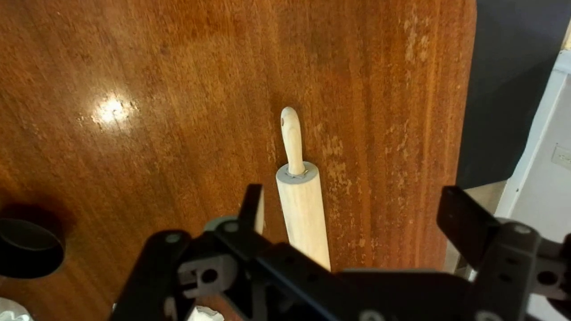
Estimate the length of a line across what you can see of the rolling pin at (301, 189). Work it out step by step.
True span ~ 5.5 cm
Opposite edges: (278, 192), (320, 187)
Apparent span = sqrt((320 - 278)**2 + (192 - 187)**2) = 42 px
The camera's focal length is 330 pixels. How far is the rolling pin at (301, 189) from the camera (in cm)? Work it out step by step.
Distance = focal length * true span / apparent span = 330 * 5.5 / 42 = 43.2 cm
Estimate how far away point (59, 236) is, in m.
0.378
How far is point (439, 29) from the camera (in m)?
0.426
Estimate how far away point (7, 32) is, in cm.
30.3
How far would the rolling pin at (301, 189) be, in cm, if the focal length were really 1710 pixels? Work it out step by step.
Distance = focal length * true span / apparent span = 1710 * 5.5 / 42 = 223.9 cm
